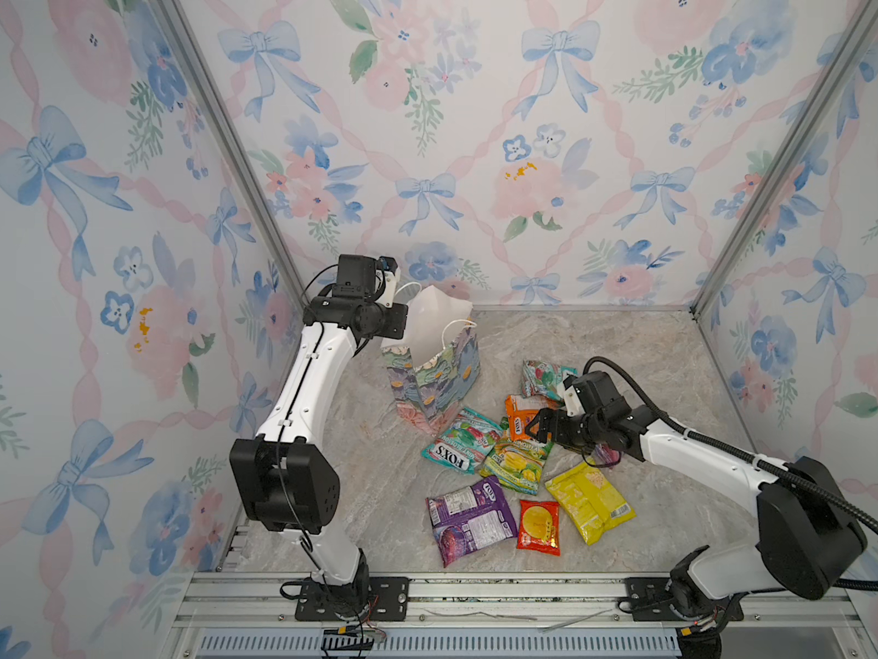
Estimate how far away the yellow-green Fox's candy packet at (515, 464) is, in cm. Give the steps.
Real span ~ 11.9 cm
Endpoints: (488, 457), (542, 472)
Apparent span = sqrt((542 - 488)**2 + (472 - 457)**2) = 56 px
Focal length ~ 410 px
Depth = focal length * real span / apparent span = 410 * 11.9 / 56 = 87.1 cm
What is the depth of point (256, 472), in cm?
45.0
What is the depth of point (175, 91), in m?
0.738
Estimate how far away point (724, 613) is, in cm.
73.7
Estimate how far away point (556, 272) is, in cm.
117.7
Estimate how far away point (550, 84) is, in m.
0.823
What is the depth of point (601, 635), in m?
0.724
